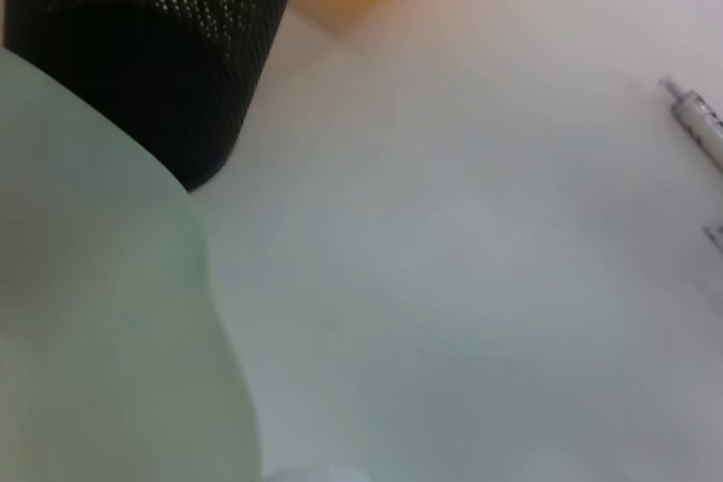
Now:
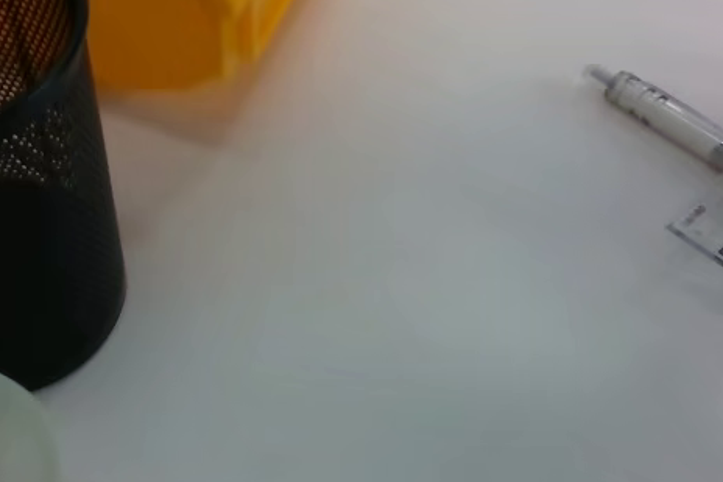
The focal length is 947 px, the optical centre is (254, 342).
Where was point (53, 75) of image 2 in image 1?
out of view
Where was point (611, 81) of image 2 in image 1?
[681, 97]
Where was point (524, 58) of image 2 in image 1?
[614, 54]
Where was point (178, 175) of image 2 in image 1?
[301, 56]
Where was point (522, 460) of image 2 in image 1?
[538, 382]
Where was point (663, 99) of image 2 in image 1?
[720, 125]
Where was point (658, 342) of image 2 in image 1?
[666, 322]
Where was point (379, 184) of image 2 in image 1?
[471, 121]
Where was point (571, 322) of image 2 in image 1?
[601, 285]
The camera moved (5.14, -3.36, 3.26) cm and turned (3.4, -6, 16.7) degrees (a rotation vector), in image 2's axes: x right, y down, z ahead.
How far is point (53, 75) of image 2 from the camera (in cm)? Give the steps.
Same point in image 1: out of view, so can't triangulate
Depth by eye: about 19.9 cm
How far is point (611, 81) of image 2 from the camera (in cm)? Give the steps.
Same point in image 1: (681, 97)
Lens distortion: small
Without the rotation = (681, 97) rotated by (-3.4, 6, -16.7) degrees = (711, 15)
Shift in x = 711 - 611 = 100 px
Pixels from centre = 711 - 254 = 457 px
Depth = (focal length * move right - pixels from centre * move ahead) / shift = (947 * 5.14 - 457 * 3.26) / 100 = (4867.58 - 1489.82) / 100 = 3377.76 / 100 = 33.8 cm
